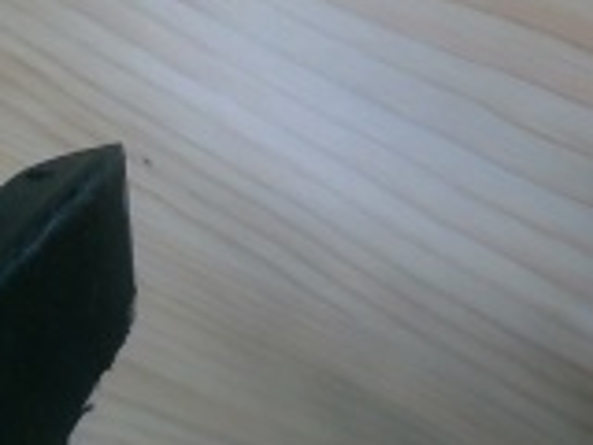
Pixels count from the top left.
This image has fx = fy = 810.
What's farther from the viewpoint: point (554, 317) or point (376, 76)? point (376, 76)
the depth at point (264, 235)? around 5.8 in
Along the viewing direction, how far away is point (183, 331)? around 5.6 in
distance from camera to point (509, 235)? around 5.4 in
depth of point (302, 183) around 5.9 in
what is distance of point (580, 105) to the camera around 5.7 in
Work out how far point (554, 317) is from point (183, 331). around 2.5 in
